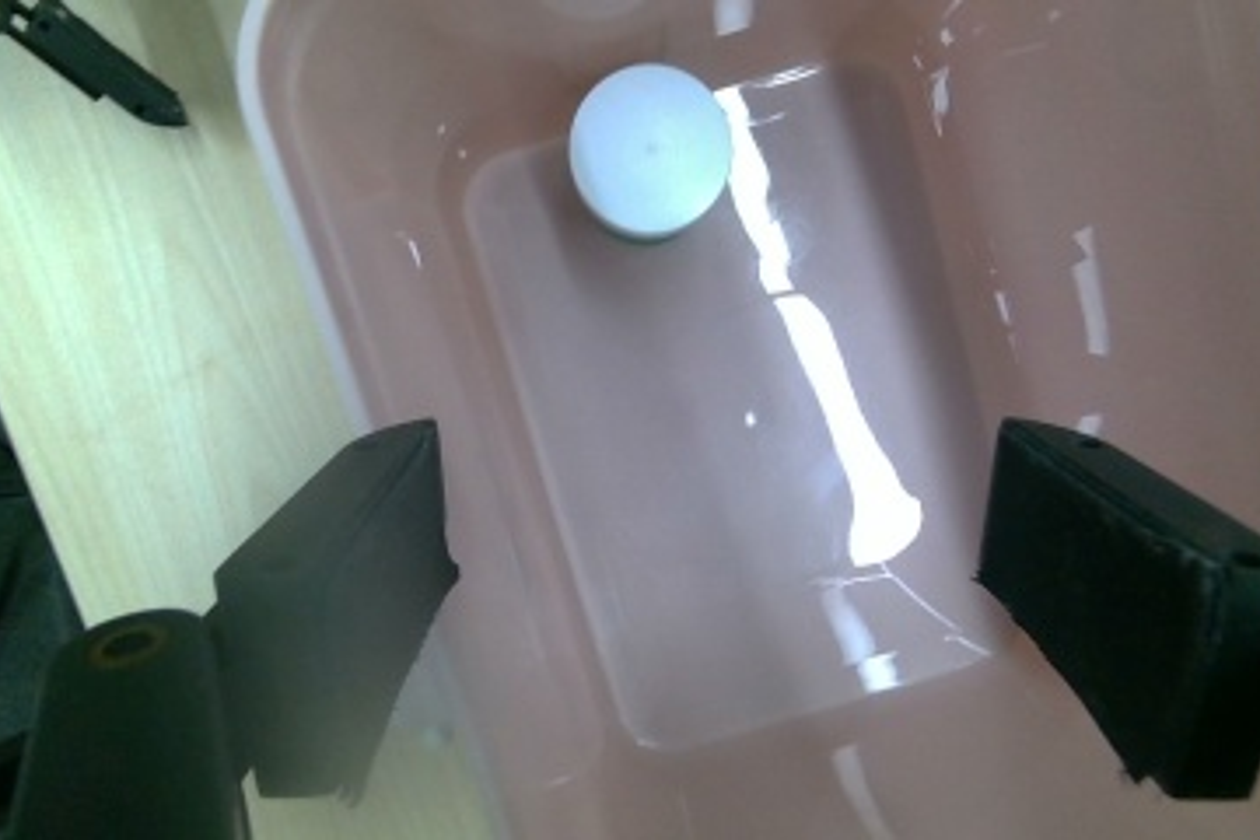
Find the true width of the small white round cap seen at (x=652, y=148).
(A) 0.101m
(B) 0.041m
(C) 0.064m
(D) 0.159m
B
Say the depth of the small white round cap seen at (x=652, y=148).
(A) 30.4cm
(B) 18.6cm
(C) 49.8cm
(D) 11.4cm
B
